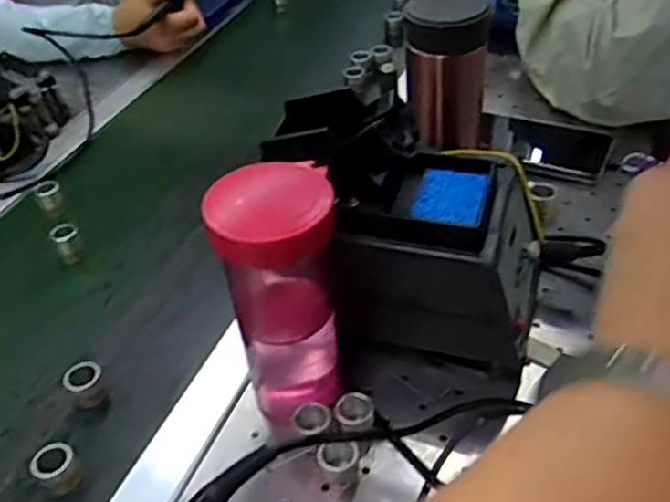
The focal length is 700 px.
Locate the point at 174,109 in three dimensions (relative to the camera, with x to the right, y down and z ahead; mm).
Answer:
(-197, -174, 867)

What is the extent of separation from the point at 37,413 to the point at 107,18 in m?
0.697

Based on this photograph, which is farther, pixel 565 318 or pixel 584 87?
pixel 584 87

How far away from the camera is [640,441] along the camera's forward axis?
155 millimetres

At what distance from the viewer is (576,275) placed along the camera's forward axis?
0.555m

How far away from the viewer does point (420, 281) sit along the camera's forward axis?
0.463 metres

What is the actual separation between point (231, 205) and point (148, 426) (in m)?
0.203

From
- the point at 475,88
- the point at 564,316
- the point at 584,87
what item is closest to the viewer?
the point at 564,316

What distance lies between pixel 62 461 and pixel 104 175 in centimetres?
33.3

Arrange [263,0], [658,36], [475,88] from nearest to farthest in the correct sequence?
1. [658,36]
2. [475,88]
3. [263,0]

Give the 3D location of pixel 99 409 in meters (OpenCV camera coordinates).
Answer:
(-0.170, 0.114, 0.507)

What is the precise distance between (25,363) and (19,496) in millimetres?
118

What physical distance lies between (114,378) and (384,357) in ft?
0.655

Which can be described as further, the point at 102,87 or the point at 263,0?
the point at 263,0

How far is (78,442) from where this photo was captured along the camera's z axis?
1.588 feet

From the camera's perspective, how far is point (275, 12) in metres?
1.207

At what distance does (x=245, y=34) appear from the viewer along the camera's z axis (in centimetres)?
104.0

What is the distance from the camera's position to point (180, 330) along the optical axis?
545 millimetres

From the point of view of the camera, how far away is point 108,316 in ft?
1.885

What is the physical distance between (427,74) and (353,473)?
314mm

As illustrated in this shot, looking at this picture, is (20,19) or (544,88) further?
(20,19)

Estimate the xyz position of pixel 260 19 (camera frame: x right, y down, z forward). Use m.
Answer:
(-0.119, -0.370, 1.126)

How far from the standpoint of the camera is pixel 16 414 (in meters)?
0.509
